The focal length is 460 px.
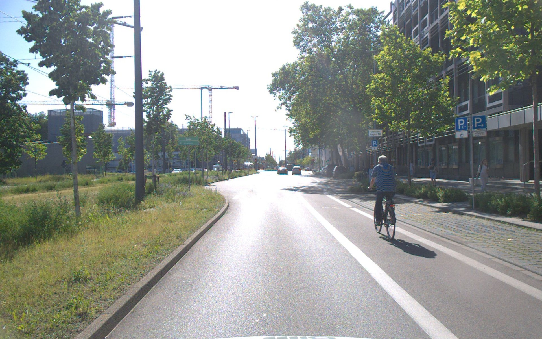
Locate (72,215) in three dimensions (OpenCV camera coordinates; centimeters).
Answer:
(-464, 106, 1041)

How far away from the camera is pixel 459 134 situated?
50.3 feet

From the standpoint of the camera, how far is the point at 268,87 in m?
47.8

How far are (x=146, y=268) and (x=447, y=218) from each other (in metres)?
9.68

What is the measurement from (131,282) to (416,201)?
15.4m

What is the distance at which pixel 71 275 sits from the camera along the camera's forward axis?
619 centimetres

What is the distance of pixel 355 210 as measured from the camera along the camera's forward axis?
1721cm

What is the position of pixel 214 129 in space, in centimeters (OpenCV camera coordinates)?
(-624, -368, 4699)

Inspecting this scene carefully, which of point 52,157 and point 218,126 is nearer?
point 218,126

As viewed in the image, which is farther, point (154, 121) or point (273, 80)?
point (273, 80)

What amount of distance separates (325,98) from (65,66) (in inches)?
1407

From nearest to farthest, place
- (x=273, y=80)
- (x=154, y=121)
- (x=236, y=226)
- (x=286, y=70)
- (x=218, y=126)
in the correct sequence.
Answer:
(x=236, y=226) < (x=154, y=121) < (x=286, y=70) < (x=273, y=80) < (x=218, y=126)

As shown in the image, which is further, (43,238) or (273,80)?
(273,80)

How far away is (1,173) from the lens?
56.2 meters

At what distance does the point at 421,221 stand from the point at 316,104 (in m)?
30.7

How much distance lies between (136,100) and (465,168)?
2652 cm

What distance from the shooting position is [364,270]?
684cm

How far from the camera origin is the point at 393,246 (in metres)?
8.88

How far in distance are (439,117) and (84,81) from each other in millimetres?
19278

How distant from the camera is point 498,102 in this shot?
1083 inches

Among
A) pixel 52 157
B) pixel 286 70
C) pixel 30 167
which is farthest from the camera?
pixel 52 157

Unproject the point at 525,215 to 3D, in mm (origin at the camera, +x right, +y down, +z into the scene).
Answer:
(6801, 1270, 12413)

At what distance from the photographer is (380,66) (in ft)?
76.6
